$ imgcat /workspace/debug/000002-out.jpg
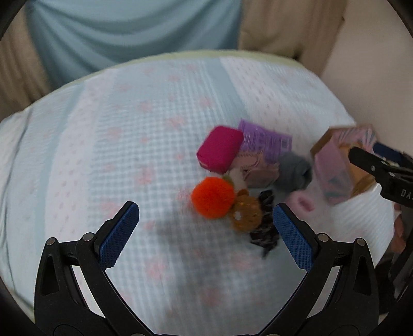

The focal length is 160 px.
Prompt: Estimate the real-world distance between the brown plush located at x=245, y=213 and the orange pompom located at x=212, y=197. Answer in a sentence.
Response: The distance from the brown plush located at x=245, y=213 to the orange pompom located at x=212, y=197 is 6.7 cm.

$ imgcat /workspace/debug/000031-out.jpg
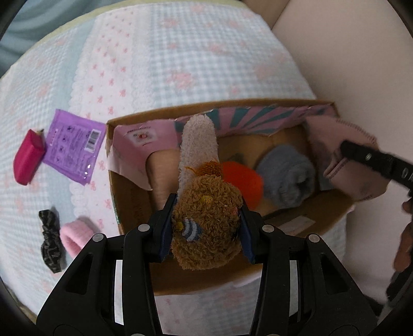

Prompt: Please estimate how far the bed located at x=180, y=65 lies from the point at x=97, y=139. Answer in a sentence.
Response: The distance from the bed located at x=180, y=65 to the point at x=97, y=139 is 21.7 cm.

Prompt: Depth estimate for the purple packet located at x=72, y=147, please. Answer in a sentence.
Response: The purple packet located at x=72, y=147 is at a depth of 21.2 cm.

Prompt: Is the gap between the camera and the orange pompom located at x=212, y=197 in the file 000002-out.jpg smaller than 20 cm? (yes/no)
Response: no

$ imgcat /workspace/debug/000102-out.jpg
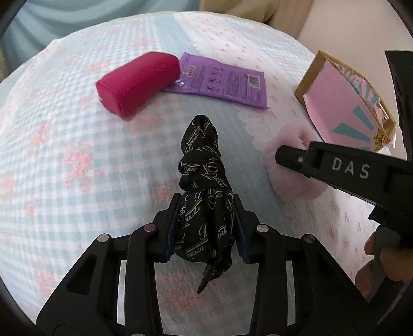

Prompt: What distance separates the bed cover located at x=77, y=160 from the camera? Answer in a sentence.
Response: The scene depth at the bed cover located at x=77, y=160 is 12.4 cm.

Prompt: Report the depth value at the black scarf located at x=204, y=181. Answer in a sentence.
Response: Along the camera's viewing axis, the black scarf located at x=204, y=181 is 10.1 cm out.

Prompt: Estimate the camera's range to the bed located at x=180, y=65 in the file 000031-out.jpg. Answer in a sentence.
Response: The bed located at x=180, y=65 in the file 000031-out.jpg sits 28.2 cm from the camera.

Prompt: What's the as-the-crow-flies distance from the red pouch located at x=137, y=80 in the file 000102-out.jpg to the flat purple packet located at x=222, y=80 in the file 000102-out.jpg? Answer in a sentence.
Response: The distance separating the red pouch located at x=137, y=80 in the file 000102-out.jpg and the flat purple packet located at x=222, y=80 in the file 000102-out.jpg is roughly 12.3 cm.

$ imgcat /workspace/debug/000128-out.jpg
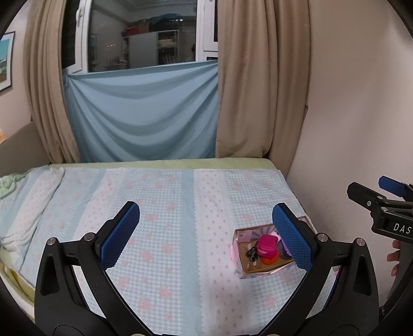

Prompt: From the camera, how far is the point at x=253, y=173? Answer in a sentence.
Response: The distance from the camera to the point at x=253, y=173 is 99.7 cm.

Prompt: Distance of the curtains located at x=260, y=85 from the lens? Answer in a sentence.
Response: The camera sees the curtains located at x=260, y=85 at a depth of 76.0 cm.

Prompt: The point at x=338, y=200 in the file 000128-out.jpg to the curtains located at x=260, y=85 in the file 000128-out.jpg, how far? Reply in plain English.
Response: Straight-line distance, the point at x=338, y=200 in the file 000128-out.jpg to the curtains located at x=260, y=85 in the file 000128-out.jpg: 74.2 cm.

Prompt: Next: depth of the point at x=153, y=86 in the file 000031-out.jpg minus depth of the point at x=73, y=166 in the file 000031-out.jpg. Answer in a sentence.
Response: Relative to the camera, the point at x=153, y=86 in the file 000031-out.jpg is deeper than the point at x=73, y=166 in the file 000031-out.jpg by 5.6 cm.

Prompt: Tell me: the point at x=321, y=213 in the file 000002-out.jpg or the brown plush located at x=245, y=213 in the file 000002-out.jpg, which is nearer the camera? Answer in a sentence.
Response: Of the point at x=321, y=213 in the file 000002-out.jpg and the brown plush located at x=245, y=213 in the file 000002-out.jpg, nearest the camera position is the brown plush located at x=245, y=213 in the file 000002-out.jpg.

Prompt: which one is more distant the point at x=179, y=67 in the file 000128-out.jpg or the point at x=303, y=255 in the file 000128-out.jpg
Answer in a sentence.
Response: Between the point at x=179, y=67 in the file 000128-out.jpg and the point at x=303, y=255 in the file 000128-out.jpg, the one lying at greater depth is the point at x=179, y=67 in the file 000128-out.jpg.

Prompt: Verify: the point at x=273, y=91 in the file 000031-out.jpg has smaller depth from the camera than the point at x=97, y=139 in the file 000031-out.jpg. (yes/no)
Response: no

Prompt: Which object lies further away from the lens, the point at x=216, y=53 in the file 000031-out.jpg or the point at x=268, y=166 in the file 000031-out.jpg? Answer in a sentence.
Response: Between the point at x=268, y=166 in the file 000031-out.jpg and the point at x=216, y=53 in the file 000031-out.jpg, the one that lies farther from the camera is the point at x=216, y=53 in the file 000031-out.jpg.

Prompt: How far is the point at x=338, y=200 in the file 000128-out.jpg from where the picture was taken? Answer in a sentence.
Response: Relative to the camera, the point at x=338, y=200 in the file 000128-out.jpg sits at a depth of 58.7 cm.

